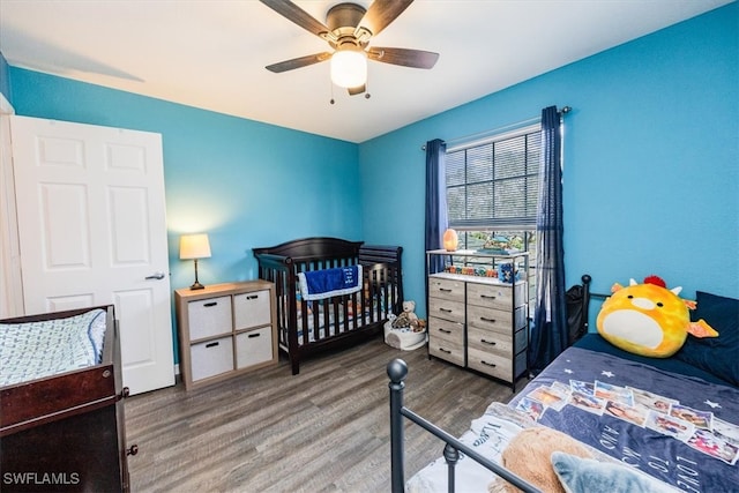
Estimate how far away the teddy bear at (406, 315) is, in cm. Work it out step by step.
Edge pixels: (405, 300), (405, 328)
Real span ≈ 32.3 cm
Apparent span = 328 − 300 = 28 px
Focal length ≈ 290 px
Depth = focal length × real span ÷ apparent span = 290 × 32.3 ÷ 28 = 334.5 cm
